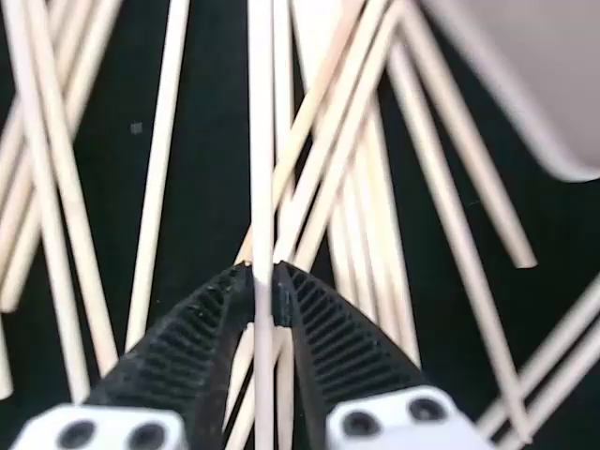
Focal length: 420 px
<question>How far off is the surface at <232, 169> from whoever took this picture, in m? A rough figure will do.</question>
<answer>Looks like 0.15 meters.</answer>
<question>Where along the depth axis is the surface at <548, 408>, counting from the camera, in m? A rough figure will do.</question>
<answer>Approximately 0.16 meters.</answer>
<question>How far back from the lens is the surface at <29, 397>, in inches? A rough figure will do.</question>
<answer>Approximately 6 inches.</answer>
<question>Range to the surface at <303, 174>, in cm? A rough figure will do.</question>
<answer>Roughly 15 centimeters from the viewpoint.</answer>
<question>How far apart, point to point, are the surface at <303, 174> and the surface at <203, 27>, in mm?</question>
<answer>Approximately 59 millimeters.</answer>
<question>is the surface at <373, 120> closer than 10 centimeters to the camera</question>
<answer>nope</answer>
